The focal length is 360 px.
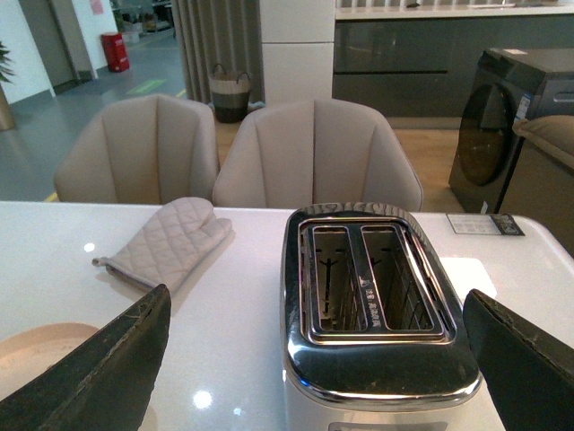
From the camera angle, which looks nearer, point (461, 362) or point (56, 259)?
point (461, 362)

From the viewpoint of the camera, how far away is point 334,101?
35.09 inches

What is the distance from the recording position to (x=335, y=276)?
43.2 centimetres

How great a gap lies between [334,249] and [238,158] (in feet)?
1.691

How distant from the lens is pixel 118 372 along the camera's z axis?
0.240ft

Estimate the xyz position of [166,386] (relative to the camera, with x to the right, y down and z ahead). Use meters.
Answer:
(-0.151, 0.210, 0.445)

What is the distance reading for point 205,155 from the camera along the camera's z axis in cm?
90.2

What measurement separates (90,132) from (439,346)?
0.996 metres

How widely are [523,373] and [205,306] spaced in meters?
0.520

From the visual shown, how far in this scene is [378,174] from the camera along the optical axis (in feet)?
2.842

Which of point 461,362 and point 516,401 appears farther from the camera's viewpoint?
point 461,362

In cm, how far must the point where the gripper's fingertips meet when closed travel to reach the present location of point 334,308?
36.7

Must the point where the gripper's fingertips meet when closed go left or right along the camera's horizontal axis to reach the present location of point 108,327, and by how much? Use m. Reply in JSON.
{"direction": "left", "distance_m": 0.047}

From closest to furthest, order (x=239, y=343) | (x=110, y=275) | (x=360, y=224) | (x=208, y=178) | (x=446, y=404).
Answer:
(x=446, y=404)
(x=360, y=224)
(x=239, y=343)
(x=110, y=275)
(x=208, y=178)

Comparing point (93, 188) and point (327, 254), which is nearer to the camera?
point (327, 254)

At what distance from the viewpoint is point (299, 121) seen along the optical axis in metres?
0.885

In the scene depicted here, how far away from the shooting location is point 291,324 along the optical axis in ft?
0.933

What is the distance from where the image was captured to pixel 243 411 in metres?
0.417

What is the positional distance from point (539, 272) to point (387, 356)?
50.8 cm

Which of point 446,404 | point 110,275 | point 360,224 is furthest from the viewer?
point 110,275

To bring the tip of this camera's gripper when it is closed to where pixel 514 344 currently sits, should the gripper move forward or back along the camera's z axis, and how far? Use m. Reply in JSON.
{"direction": "back", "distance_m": 0.021}

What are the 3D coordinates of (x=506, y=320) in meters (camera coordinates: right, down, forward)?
(0.051, 0.024, 0.083)

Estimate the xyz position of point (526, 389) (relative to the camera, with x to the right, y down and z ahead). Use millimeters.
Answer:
(52, 37, 77)

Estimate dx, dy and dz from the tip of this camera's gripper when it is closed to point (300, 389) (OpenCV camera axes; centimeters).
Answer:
(0.1, 9.6, 14.7)

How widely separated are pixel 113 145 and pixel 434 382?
99.1 centimetres

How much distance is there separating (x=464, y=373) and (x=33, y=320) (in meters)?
0.585

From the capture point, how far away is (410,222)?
1.324ft
